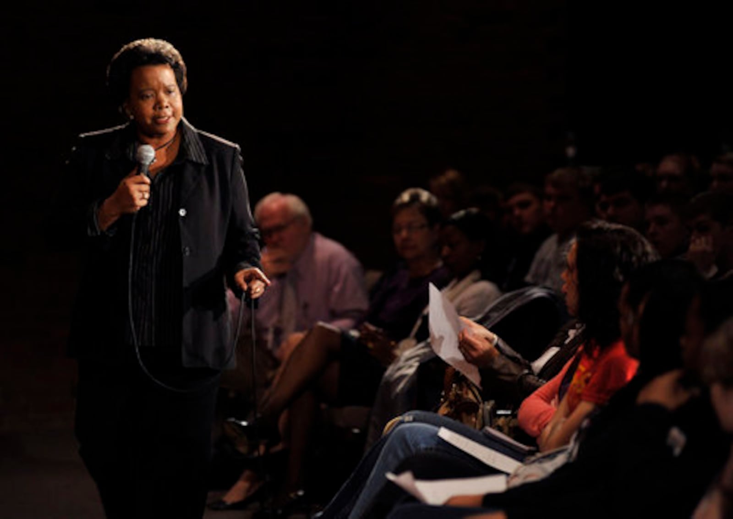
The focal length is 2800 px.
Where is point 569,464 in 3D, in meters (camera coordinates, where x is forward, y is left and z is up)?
(5.51, -0.40, -0.40)

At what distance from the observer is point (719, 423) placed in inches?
191

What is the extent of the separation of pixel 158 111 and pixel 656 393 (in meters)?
2.14

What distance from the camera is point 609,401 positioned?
18.6 feet

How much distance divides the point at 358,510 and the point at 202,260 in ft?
2.43

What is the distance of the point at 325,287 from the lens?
12039 mm

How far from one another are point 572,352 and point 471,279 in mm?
2580

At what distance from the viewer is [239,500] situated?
10.6 meters

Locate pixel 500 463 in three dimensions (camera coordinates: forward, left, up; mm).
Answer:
(6672, -321, -486)

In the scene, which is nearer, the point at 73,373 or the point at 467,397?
the point at 467,397

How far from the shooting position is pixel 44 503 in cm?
1048

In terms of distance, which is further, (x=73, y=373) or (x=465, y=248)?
(x=73, y=373)

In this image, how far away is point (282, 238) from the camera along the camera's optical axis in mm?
12039

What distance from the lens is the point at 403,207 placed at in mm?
11523

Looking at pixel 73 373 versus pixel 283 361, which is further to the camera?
pixel 73 373

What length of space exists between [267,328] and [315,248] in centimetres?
46

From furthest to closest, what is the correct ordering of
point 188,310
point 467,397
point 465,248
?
point 465,248 → point 467,397 → point 188,310

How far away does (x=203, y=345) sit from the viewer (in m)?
6.91

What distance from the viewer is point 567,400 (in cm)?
663

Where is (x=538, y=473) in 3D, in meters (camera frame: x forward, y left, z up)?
(6.05, -0.37, -0.46)

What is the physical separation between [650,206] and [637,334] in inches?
193

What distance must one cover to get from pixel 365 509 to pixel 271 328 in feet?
17.0

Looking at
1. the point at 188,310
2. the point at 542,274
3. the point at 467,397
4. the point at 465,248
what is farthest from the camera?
the point at 542,274
